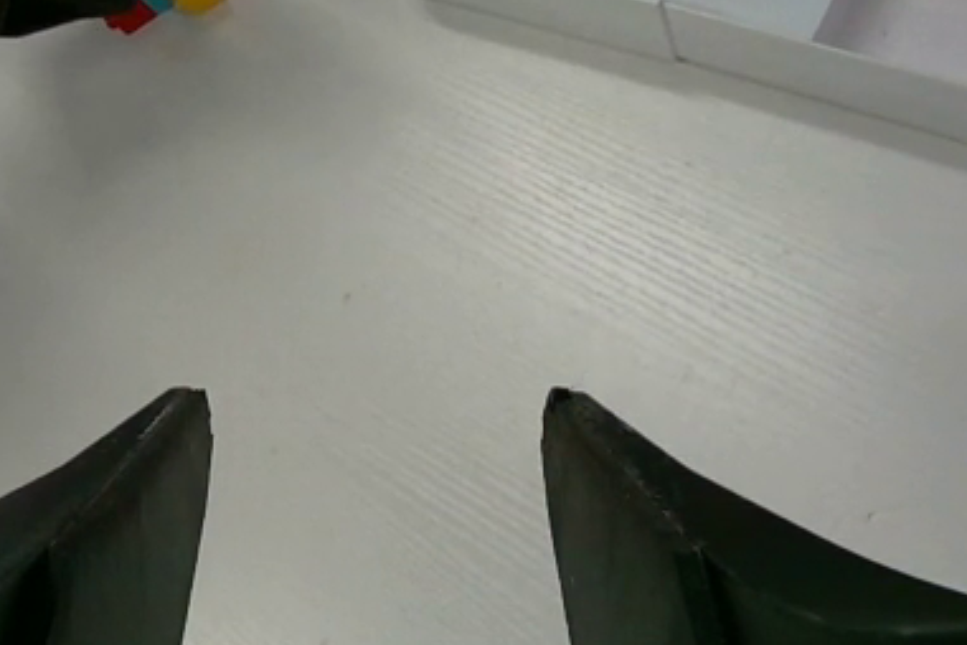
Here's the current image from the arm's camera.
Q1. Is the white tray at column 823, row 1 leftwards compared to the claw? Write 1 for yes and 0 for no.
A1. 0

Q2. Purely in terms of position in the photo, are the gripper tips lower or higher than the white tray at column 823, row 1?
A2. lower

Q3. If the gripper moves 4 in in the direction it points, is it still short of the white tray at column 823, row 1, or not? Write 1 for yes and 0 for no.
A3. 1

